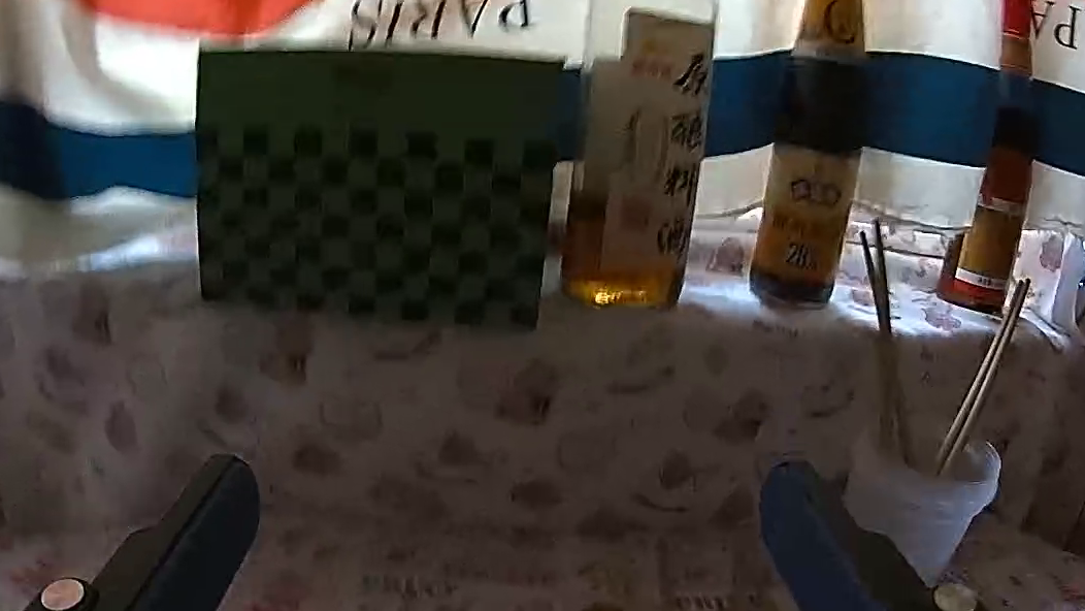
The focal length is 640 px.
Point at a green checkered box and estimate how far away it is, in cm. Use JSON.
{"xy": [385, 193], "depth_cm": 28.5}
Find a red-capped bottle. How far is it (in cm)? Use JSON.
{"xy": [998, 183], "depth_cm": 36.4}
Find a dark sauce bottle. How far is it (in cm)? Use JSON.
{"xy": [813, 152], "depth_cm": 35.0}
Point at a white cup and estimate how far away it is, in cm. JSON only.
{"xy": [926, 503], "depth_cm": 26.0}
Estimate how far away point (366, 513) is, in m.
0.366
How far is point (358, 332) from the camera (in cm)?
32.3
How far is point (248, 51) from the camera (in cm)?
26.1
